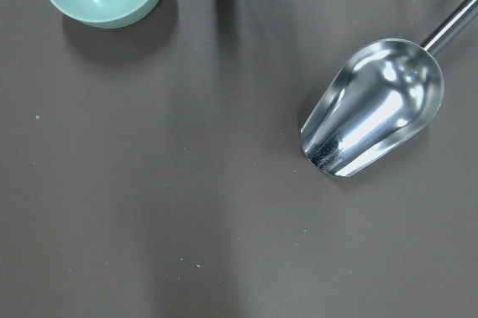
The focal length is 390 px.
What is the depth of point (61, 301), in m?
0.419
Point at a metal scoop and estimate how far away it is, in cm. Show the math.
Position in the image: (385, 96)
Edge pixels: (384, 39), (434, 114)
Size in the image = √((434 − 384)² + (114 − 39)²) = 90 px
True size ≈ 8.7 cm
Distance = focal length × true size ÷ size in the image = 390 × 8.7 ÷ 90 = 37.7 cm
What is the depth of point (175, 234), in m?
0.416
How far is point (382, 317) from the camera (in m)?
0.390
